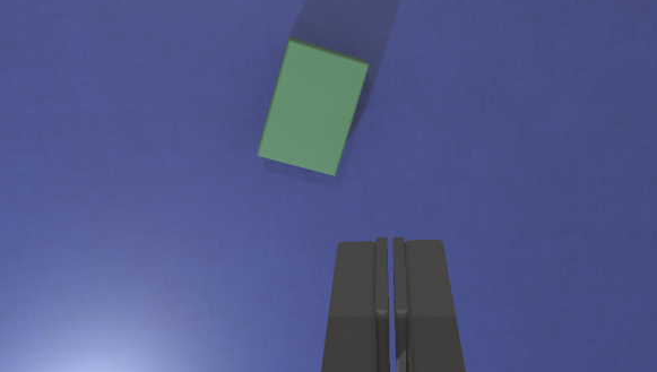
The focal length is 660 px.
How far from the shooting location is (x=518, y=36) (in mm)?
337

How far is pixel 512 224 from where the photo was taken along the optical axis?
14.45 inches

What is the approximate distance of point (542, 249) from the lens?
1.223 feet

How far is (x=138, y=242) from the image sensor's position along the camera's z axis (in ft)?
1.160

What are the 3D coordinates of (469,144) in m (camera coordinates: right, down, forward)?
(0.076, -0.023, 0.352)

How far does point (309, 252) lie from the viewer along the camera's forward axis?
1.189 feet

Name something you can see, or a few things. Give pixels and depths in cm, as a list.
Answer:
- block [312, 106]: 31.7 cm

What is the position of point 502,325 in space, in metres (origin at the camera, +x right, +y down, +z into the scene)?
(0.102, 0.082, 0.384)

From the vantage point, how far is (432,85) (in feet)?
1.120

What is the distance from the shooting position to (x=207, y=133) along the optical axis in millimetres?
340

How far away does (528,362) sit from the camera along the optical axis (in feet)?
1.290

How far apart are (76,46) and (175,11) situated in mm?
49
